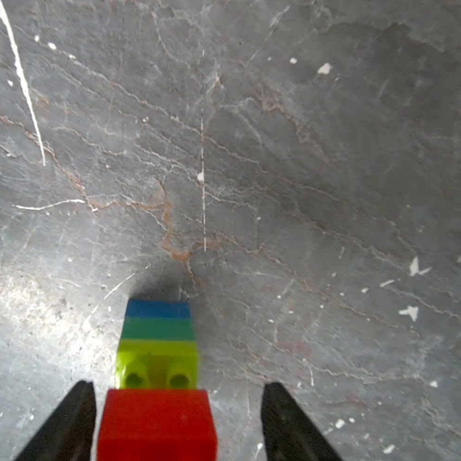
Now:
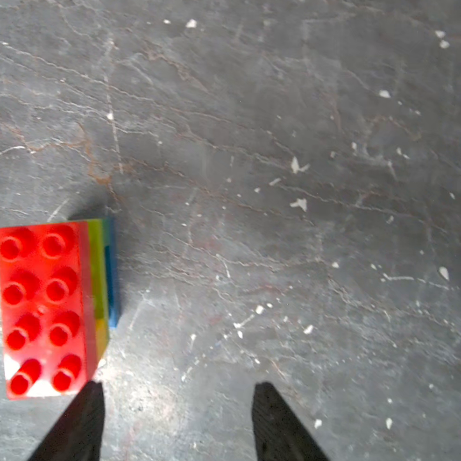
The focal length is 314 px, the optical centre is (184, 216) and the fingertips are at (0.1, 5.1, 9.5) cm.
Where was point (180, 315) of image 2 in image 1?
[248, 422]
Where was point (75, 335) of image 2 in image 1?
out of view
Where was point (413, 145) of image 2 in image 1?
out of view
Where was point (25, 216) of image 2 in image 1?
[77, 289]
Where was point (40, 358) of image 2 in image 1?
out of view
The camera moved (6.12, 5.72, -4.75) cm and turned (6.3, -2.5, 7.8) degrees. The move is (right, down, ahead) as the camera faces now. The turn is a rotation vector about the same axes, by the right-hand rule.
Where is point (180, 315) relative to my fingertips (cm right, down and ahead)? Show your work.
In image 1: (248, 422)
Lens distortion: small
With the camera's turn undone = (248, 422) rotated by (-6.3, 2.5, -7.8) degrees = (301, 465)
Parallax in y = 465 - 315 = 150 px
Pixels from centre = 465 - 216 = 249 px
Depth = (focal length * move down - pixels from centre * move ahead) / parallax = (314 * 5.72 - 249 * (-4.75)) / 150 = (1796.08 - (-1182.75)) / 150 = 2978.83 / 150 = 19.9 cm
Right of the camera ~ -0.3 cm
Down from the camera ~ 5.9 cm
Offset = (right, down, depth) - fingertips = (-0.3, 5.9, 19.9) - (0.1, 5.1, 9.5) = (-0.4, 0.8, 10.4) cm
Would closing now pinch that exact spot? no
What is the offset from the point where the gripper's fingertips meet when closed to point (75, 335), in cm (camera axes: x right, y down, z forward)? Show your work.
In image 1: out of view, so can't triangulate
Depth ~ 12.0 cm
Right of the camera ~ -4.2 cm
Down from the camera ~ 4.2 cm
Offset = (right, down, depth) - fingertips = (-4.2, 4.2, 12.0) - (0.1, 5.1, 9.5) = (-4.3, -0.9, 2.5) cm
Would closing now pinch that exact spot? no
